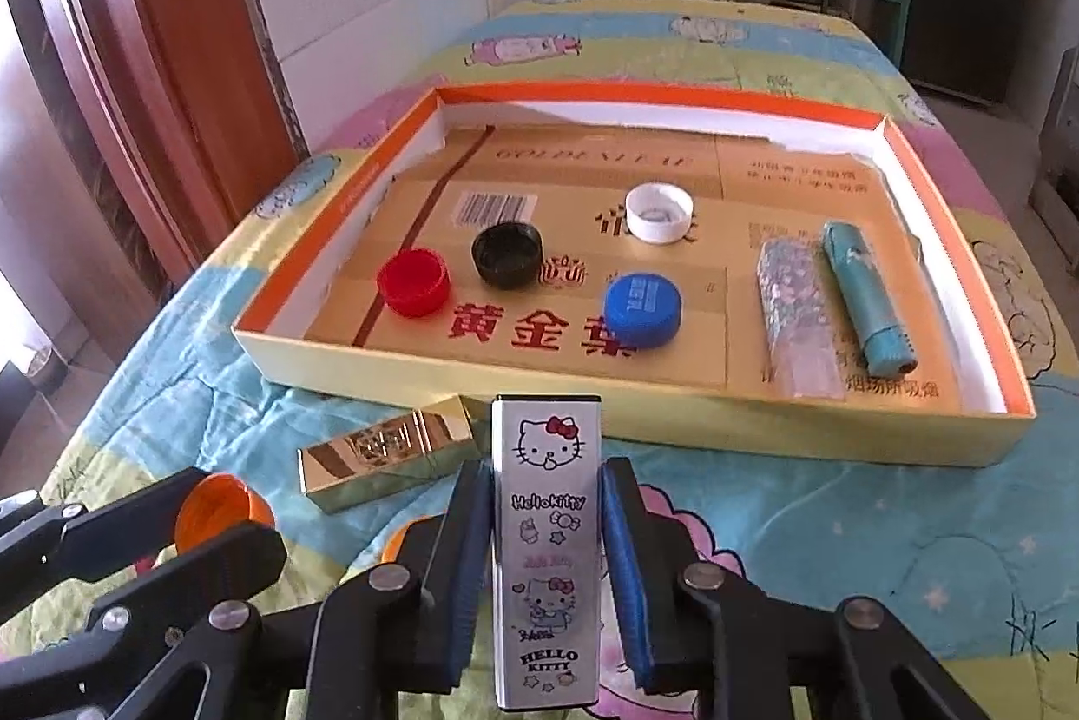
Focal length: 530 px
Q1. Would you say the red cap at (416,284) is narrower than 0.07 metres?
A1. yes

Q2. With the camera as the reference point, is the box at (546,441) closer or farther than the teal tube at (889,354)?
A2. closer

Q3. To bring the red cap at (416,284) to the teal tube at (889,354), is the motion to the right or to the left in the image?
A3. right

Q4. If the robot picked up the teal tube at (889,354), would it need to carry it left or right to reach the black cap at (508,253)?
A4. left

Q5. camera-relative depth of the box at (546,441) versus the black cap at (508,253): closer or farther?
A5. closer

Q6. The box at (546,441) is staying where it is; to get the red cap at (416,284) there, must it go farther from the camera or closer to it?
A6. closer

